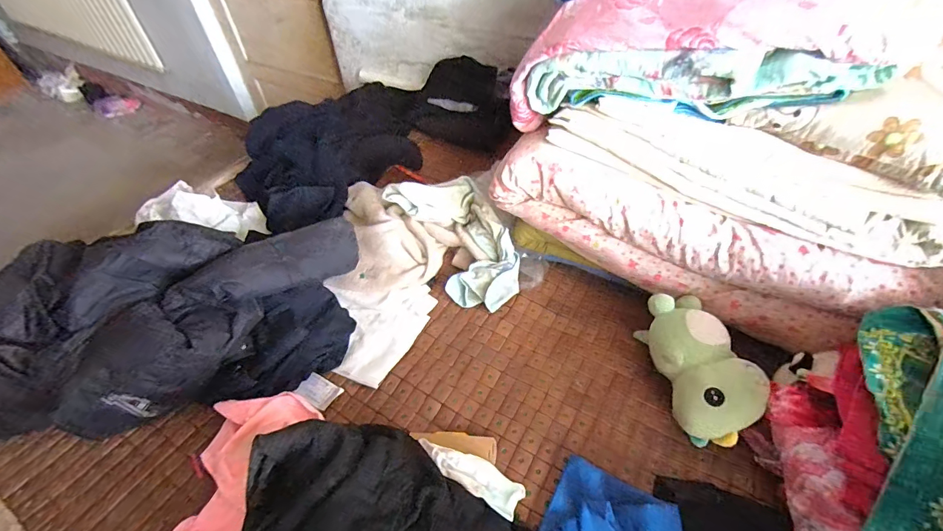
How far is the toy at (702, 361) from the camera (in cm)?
71.8
